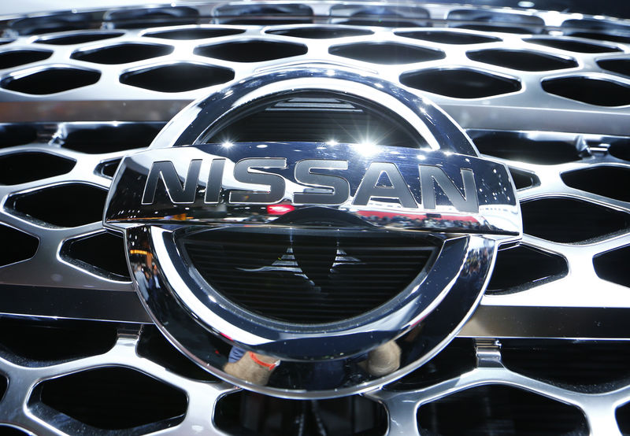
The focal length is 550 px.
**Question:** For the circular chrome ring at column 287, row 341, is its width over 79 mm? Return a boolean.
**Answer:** true

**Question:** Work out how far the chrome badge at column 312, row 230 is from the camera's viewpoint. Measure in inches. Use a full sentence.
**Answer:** In this image, the depth of the chrome badge at column 312, row 230 is roughly 10.1 in.

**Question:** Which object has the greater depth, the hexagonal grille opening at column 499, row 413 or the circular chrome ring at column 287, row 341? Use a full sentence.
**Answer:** For the hexagonal grille opening at column 499, row 413 versus the circular chrome ring at column 287, row 341, the deeper object is the hexagonal grille opening.

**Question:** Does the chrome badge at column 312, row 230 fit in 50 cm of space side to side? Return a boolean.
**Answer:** true

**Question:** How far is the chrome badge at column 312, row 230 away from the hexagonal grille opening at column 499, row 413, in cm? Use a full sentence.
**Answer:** The real-world distance between the chrome badge at column 312, row 230 and the hexagonal grille opening at column 499, row 413 is approximately 14.0 cm.

